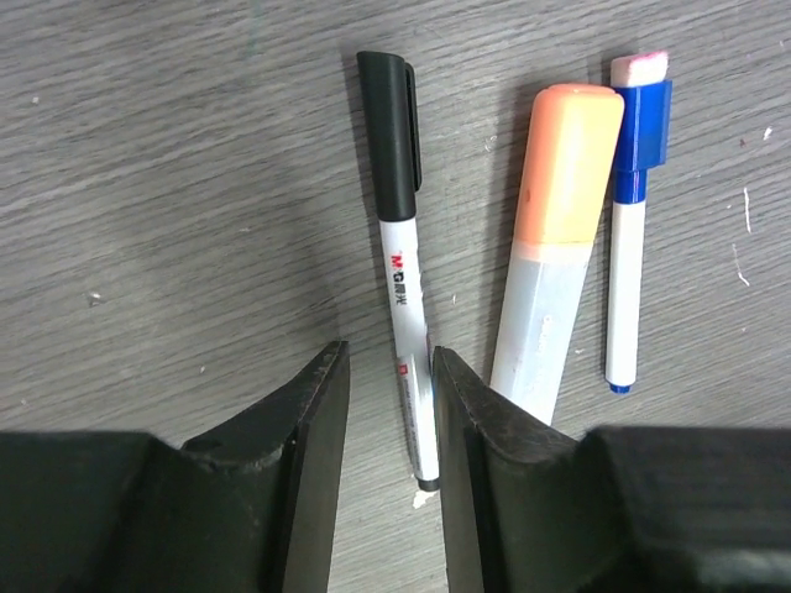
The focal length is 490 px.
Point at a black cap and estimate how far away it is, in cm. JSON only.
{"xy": [386, 74], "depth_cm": 11.7}
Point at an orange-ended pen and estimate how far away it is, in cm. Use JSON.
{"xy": [575, 120], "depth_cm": 12.0}
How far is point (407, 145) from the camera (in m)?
0.125
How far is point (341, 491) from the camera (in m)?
0.175
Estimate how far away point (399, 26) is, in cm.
12.0
